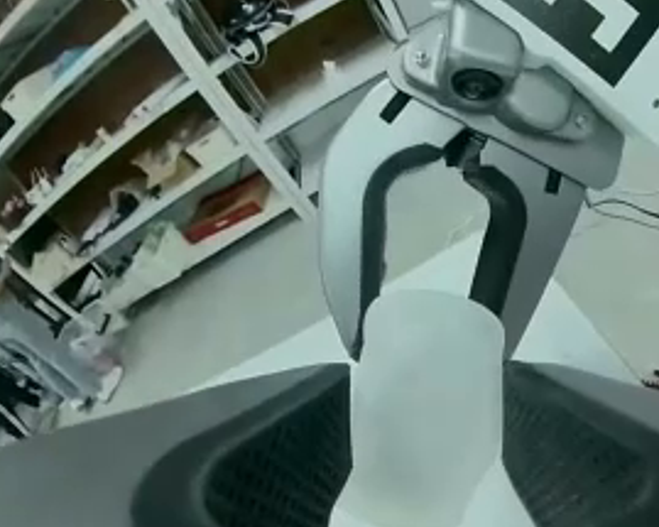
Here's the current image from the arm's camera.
(1) whether the spot at (113,329) is farther from the viewer than the spot at (309,13)
Answer yes or no.
Solution: Yes
(2) Depth check: is the spot at (162,256) in front of the spot at (613,288) from the camera's point of view? Answer yes or no.
Solution: No
(3) The spot at (611,359) vs the spot at (300,15), which is nearer the lens?
Solution: spot at (611,359)
(4) How far away does the spot at (410,192) sit from the point where this was shot (m)?
Solution: 2.18
(5) How much distance lies between the spot at (309,13) and the spot at (162,256), point to point (m)?
Solution: 1.72
